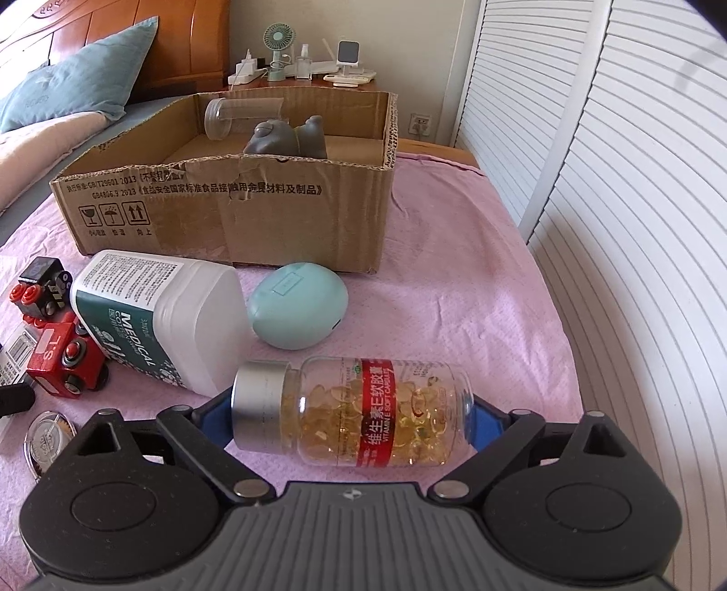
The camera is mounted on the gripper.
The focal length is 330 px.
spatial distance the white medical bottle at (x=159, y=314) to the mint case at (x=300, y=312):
7.6 cm
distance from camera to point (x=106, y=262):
13.0 cm
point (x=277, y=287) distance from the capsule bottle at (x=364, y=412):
10.3 cm
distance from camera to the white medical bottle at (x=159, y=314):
11.5 cm
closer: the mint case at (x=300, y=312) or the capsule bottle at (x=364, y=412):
the capsule bottle
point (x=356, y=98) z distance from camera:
33.3 cm
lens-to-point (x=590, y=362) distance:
37.7 cm
